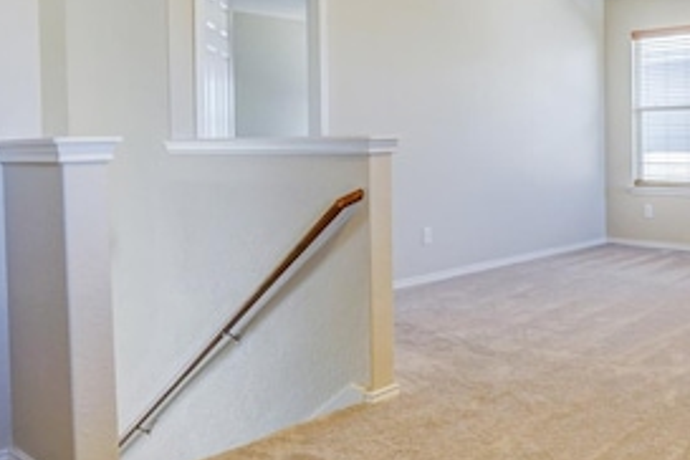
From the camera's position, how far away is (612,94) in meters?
6.79

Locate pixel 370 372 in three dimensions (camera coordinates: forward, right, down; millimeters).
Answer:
(3062, 126, 562)

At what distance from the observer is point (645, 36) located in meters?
6.48

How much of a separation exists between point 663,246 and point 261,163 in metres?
4.40

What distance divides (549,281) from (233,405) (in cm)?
245

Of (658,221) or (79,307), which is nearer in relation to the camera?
(79,307)

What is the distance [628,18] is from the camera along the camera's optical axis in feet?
21.6

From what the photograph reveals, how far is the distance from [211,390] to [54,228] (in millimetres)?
1874

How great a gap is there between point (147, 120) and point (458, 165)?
89.6 inches

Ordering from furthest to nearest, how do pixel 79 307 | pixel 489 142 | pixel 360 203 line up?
pixel 489 142
pixel 360 203
pixel 79 307

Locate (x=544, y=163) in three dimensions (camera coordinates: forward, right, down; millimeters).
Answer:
(6286, 1777, -593)

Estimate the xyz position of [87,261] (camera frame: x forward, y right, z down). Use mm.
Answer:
(2345, -714, 78)

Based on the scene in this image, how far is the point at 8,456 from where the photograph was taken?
2.80 m

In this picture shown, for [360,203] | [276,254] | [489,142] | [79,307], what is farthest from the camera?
[489,142]

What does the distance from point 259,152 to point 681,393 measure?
219cm

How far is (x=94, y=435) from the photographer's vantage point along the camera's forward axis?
240cm

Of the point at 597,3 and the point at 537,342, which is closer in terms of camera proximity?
the point at 537,342

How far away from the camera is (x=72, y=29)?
541cm

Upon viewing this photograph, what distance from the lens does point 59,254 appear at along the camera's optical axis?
2.35m

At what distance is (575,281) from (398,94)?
1.86 meters

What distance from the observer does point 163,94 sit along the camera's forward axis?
4.39 metres

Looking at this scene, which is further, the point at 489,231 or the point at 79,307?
the point at 489,231

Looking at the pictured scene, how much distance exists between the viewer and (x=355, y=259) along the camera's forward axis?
308 centimetres
